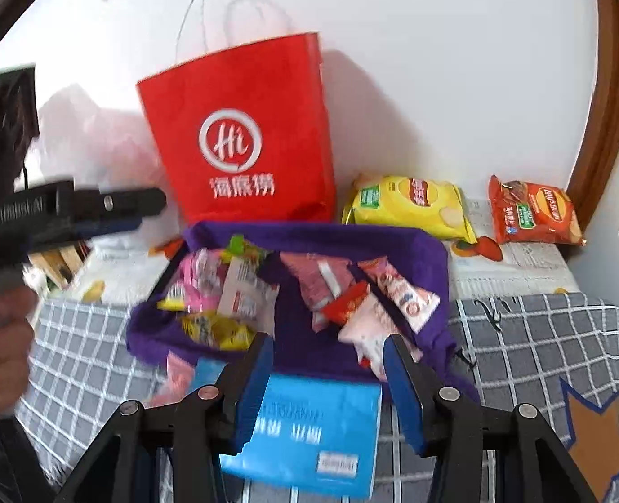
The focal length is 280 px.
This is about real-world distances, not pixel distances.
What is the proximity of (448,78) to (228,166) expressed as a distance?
331mm

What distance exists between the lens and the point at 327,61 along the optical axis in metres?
0.32

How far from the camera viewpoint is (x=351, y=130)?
392 millimetres

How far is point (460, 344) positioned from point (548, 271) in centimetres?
21.3

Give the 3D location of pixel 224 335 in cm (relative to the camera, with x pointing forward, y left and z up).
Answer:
(25.8, 8.5, -8.2)

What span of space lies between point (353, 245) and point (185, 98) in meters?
0.28

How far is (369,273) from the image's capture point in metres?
0.32

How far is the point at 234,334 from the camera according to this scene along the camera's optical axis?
264mm

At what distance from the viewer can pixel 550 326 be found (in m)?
0.23

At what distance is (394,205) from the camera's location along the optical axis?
36.2 cm

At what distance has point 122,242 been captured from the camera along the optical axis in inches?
15.95

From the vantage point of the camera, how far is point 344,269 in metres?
0.28

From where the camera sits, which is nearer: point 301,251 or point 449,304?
point 449,304

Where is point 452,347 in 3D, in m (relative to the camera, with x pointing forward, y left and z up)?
(0.214, -0.128, -0.085)

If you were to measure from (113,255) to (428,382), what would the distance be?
1.797ft

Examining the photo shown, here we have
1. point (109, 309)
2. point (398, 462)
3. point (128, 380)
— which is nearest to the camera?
point (398, 462)

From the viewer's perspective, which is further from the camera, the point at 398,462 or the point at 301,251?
the point at 301,251

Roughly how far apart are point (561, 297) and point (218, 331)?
1.370 feet

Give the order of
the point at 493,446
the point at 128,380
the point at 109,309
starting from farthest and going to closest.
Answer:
the point at 109,309 > the point at 128,380 > the point at 493,446

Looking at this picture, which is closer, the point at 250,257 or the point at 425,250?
the point at 425,250

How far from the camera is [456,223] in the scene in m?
0.34

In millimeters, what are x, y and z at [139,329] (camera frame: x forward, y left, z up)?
(272, 202, -87)

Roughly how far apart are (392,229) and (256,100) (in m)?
0.23
